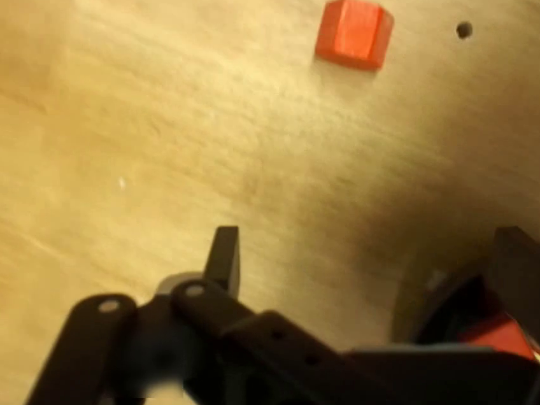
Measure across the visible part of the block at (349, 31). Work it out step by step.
True size ~ 3.9 cm
Opposite edges: (320, 24), (388, 42)
Apparent size = sqrt((388 - 320)**2 + (42 - 24)**2) = 70 px
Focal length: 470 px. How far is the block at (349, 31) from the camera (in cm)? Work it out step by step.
Depth = focal length * true size / apparent size = 470 * 3.9 / 70 = 26.2 cm
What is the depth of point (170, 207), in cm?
30.1
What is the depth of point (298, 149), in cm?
29.0
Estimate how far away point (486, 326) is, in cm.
24.3
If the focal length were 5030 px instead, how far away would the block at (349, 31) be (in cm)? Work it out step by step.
Depth = focal length * true size / apparent size = 5030 * 3.9 / 70 = 280.2 cm
